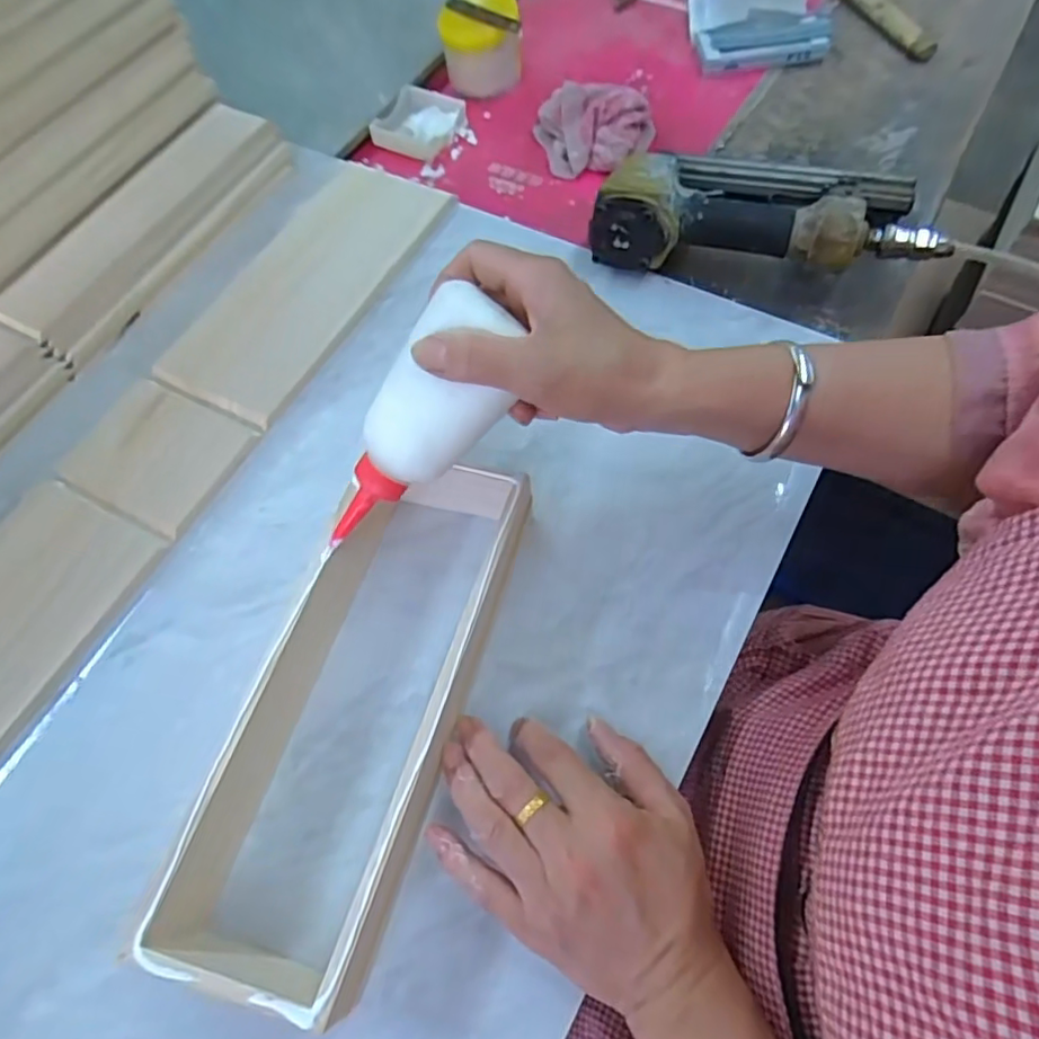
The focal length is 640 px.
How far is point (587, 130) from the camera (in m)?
0.577
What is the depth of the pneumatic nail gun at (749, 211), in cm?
51.5
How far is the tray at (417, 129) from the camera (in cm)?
64.6
